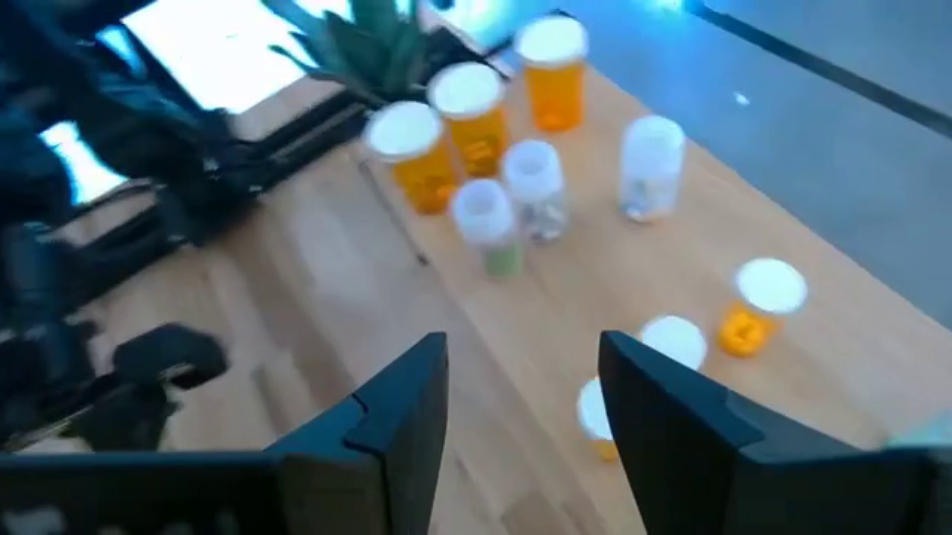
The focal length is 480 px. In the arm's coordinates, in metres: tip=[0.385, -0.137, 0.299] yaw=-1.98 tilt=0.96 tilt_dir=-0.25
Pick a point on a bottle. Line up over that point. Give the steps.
Bottle: pixel (652, 143)
Going straight down, the gripper lands at: (576, 477)
Offset right in the picture ≈ 0.060 m
Offset up in the picture ≈ 0.156 m
Picture right, in the arm's axes = (cos(yaw), sin(yaw)) = (cos(-1.98), sin(-1.98)) = (-0.398, -0.917)
Picture up, in the arm's axes = (-sin(yaw), cos(yaw)) = (0.917, -0.398)
Move = offset right × picture right + offset up × picture up = 0.060 × (-0.398, -0.917) + 0.156 × (0.917, -0.398) = (0.119, -0.117) m
Goal = tip + move = (0.385, -0.137) + (0.119, -0.117) = (0.504, -0.254) m
Length of the move = √(0.119² + (-0.117)²) = 0.167 m
Lined up before the move (within 0.02 m)? 0.167 ≥ 0.02, so no
